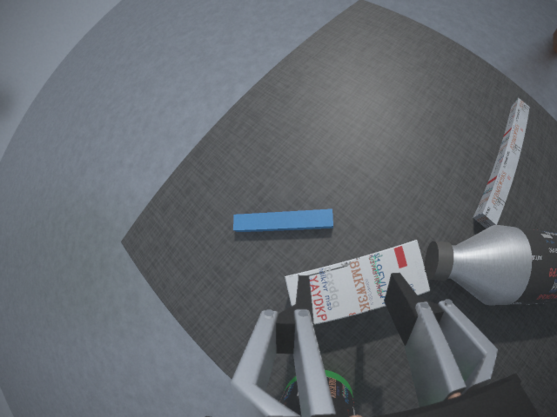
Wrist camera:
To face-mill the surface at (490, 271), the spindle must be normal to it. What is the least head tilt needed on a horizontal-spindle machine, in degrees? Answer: 59
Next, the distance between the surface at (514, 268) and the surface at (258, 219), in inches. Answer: 8.5
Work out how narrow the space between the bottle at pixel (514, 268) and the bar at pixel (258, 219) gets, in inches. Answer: 3.3
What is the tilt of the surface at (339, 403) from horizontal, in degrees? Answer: 90
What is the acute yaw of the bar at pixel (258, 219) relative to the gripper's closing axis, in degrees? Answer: 2
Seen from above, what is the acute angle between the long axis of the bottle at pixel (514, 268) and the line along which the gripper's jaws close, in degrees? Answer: 8
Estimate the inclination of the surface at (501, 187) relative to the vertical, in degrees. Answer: 90
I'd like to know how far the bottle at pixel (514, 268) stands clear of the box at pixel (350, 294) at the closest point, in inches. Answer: 0.2
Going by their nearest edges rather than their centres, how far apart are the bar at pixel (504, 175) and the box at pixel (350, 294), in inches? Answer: 3.3
